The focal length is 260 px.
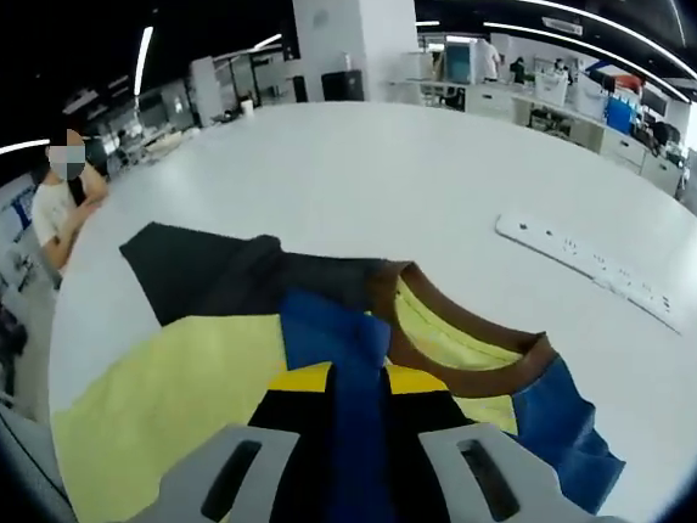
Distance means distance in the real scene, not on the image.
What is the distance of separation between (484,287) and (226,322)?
21.2 cm

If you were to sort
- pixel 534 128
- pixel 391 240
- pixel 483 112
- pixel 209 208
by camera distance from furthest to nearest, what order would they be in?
pixel 534 128 > pixel 483 112 > pixel 209 208 > pixel 391 240

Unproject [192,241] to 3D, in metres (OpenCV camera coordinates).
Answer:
(-0.208, -0.025, 0.300)

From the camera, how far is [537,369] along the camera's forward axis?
0.12 meters

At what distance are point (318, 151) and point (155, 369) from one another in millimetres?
454

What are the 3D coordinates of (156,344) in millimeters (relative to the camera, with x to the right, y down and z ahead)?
(-164, 72, 166)

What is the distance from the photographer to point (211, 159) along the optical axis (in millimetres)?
597

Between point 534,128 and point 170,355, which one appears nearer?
point 170,355

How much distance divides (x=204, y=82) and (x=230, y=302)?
23.257ft

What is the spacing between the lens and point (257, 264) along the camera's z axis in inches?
9.11

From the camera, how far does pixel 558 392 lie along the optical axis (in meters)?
0.11

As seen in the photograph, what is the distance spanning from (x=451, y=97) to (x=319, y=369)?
4357 mm

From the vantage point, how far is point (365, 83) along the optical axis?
2.16 meters

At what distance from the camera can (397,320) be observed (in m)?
0.18

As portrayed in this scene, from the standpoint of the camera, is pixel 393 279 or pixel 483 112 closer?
pixel 393 279

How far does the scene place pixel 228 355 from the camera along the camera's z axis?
16.8 centimetres

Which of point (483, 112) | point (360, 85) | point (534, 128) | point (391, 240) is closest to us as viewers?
point (391, 240)

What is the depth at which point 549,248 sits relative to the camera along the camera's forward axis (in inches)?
8.19

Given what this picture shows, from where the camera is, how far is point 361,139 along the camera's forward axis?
1.651 ft

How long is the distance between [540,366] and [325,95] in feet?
9.12

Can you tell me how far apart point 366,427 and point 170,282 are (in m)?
0.25

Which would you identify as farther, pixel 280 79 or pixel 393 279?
pixel 280 79

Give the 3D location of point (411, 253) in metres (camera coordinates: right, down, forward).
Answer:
(0.058, -0.007, 0.232)
